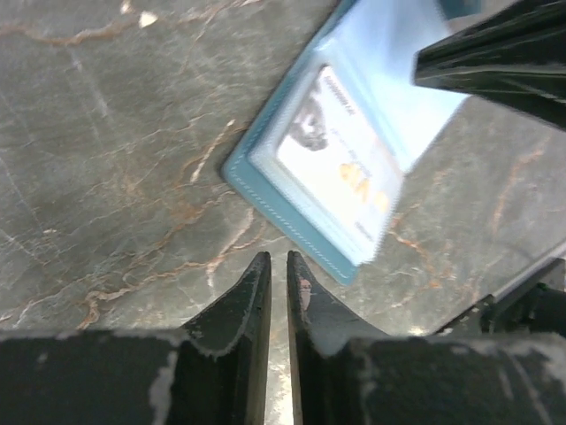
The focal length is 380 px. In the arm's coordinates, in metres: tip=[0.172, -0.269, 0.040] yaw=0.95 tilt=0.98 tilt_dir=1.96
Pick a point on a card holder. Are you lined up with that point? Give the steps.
Card holder: at (371, 35)
Spot straight below the gripper: (235, 249)
Offset right in the picture ~ 0.072 m
Offset up in the picture ~ 0.103 m
Picture right, in the arm's axes = (cos(yaw), sin(yaw)) = (cos(0.95), sin(0.95)) = (0.582, 0.813)
Picture up, in the arm's axes = (-sin(yaw), cos(yaw)) = (-0.813, 0.582)
Move = offset right * picture right + offset up * picture up = 0.072 * (0.582, 0.813) + 0.103 * (-0.813, 0.582) = (-0.042, 0.118) m
New position = tip + move = (0.172, -0.269) + (-0.042, 0.118) = (0.130, -0.151) m
Length of the move = sqrt((-0.042)**2 + 0.118**2) = 0.125 m
Lined up (within 0.02 m)? 0.125 >= 0.02, so no
